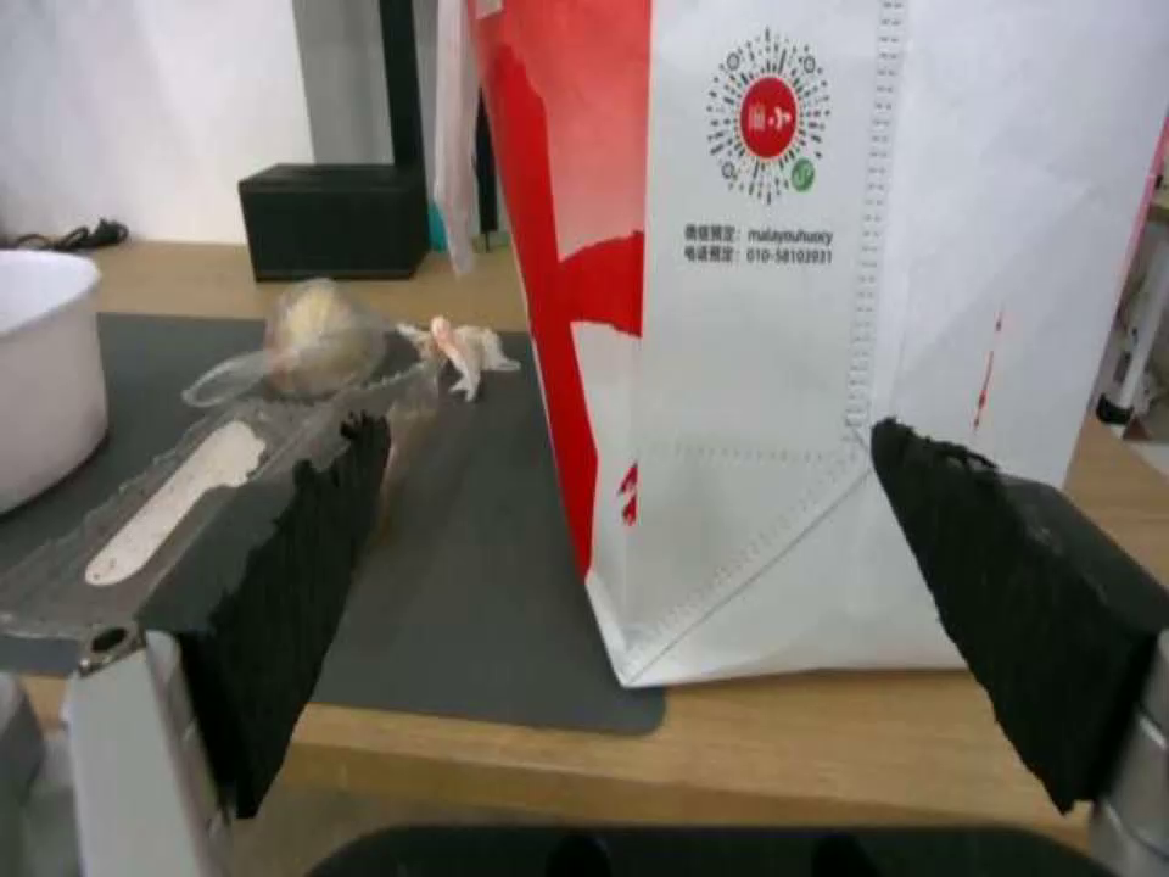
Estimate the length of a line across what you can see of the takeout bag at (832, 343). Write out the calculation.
Real span ≈ 25.3 cm
Edge pixels: (533, 343), (1105, 343)
Apparent span = 1105 − 533 = 572 px
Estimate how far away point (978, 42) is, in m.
0.209
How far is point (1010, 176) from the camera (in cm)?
22.1
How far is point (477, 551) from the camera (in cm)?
37.1
